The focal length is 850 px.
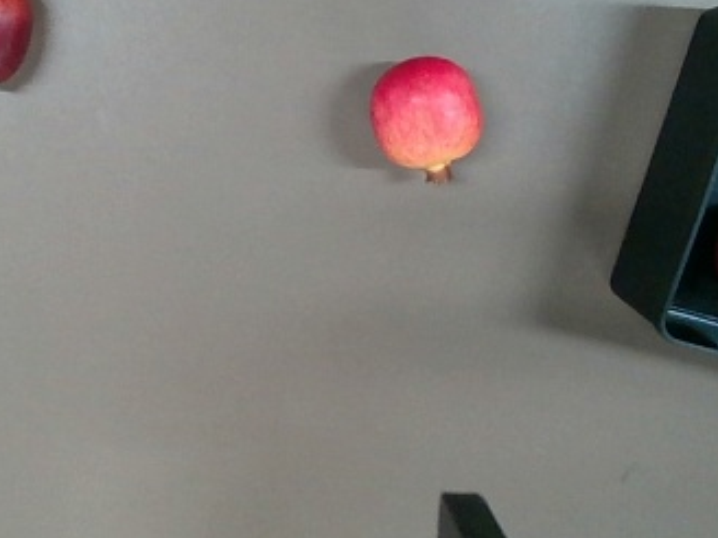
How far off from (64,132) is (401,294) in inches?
11.12

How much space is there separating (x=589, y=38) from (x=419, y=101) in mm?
162

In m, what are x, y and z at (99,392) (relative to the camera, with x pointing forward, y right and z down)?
(0.647, -0.202, 0.097)

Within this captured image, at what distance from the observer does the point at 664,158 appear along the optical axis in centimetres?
64.4

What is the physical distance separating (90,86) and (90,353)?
204mm

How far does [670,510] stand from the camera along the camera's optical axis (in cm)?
73.2

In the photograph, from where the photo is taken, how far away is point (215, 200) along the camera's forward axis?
0.63m

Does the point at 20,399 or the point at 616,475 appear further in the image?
the point at 616,475

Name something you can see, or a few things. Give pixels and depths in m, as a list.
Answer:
- box [684, 197]: 0.598 m

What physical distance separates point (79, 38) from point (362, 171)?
230mm

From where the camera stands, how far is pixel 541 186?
661mm

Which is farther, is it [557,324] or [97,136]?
[557,324]

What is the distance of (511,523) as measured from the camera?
717mm

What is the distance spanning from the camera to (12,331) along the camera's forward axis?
62.8 centimetres

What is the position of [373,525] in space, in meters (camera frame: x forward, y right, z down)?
(0.701, 0.009, 0.206)

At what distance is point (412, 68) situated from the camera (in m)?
0.57

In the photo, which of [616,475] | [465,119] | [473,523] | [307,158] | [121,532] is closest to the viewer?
[473,523]

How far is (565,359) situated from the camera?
0.69m
